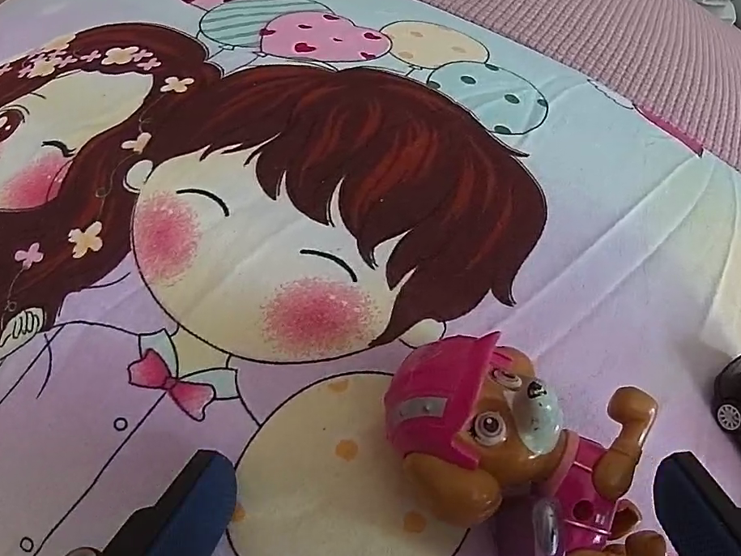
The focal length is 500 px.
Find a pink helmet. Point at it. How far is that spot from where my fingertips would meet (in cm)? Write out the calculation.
Where the fingertips would meet: at (440, 444), depth ≈ 13.1 cm
Pink helmet: at (432, 394), depth ≈ 10.3 cm
Ahead = object depth - fingertip depth = 10.3 - 13.1 = -2.8 cm
Right of the fingertips ≈ -0.2 cm
Down from the fingertips ≈ -1.8 cm
Straight-line distance = √(ahead² + right² + down²) = √((-2.8)² + (-0.2)² + (-1.8)²) = 3.3 cm
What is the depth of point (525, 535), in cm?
10.1
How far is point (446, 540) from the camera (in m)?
0.115
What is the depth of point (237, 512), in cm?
10.6
